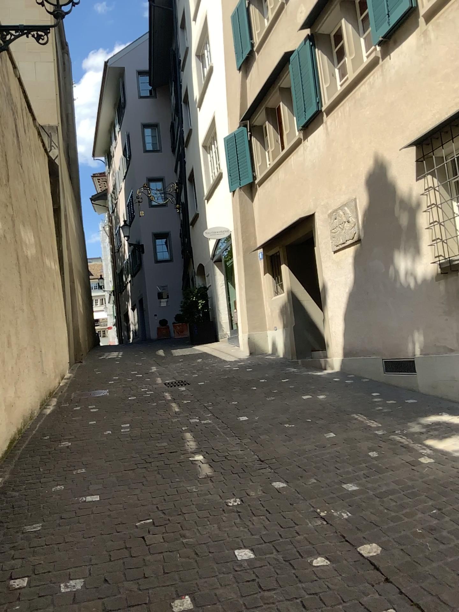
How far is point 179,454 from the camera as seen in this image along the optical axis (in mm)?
4387

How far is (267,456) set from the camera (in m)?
4.23

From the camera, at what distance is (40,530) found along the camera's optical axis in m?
3.10

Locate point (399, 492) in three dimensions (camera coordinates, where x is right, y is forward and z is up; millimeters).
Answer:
(1114, 3367, -1242)

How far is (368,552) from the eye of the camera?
2686 millimetres

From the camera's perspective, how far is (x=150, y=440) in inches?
190

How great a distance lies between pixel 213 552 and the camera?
9.05 ft

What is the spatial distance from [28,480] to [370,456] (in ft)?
8.75

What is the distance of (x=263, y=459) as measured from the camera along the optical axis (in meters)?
4.19

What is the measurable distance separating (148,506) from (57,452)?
1563 millimetres

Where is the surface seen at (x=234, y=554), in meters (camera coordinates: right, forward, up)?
(0.02, 2.72, -1.34)

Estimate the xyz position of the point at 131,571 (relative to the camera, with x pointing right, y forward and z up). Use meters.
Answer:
(-0.51, 2.61, -1.37)

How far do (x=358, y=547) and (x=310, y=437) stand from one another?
1.91 meters

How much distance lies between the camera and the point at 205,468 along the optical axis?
13.2 ft

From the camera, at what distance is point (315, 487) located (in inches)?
140
